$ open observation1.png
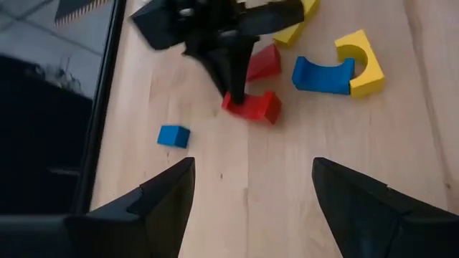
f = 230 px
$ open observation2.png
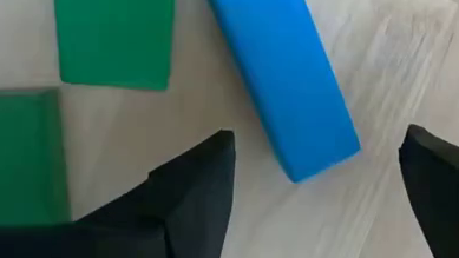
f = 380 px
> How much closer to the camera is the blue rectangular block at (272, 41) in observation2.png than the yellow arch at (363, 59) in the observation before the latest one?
139 mm
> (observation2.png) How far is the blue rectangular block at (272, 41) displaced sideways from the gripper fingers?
left by 13 mm
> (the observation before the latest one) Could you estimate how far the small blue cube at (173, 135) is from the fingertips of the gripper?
236 mm
